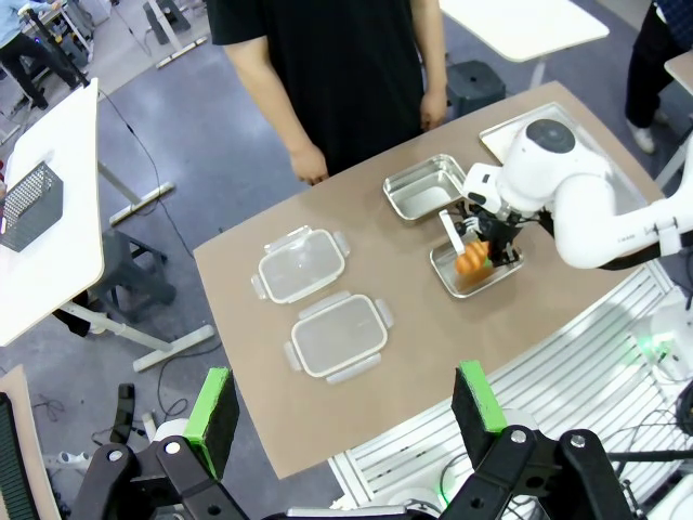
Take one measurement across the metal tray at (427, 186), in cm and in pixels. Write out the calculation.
True size ~ 18.3 cm
Edges: (392, 204), (460, 170)
Size in the image = sqrt((460 - 392)**2 + (204 - 170)**2) = 76 px
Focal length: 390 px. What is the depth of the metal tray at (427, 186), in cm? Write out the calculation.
Distance from the camera = focal length * true size / size in the image = 390 * 18.3 / 76 = 93.9 cm
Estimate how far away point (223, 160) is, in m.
2.26
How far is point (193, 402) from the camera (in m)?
1.72
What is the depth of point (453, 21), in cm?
247.9
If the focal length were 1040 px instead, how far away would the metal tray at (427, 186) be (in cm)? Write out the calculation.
Distance from the camera = focal length * true size / size in the image = 1040 * 18.3 / 76 = 250.4 cm
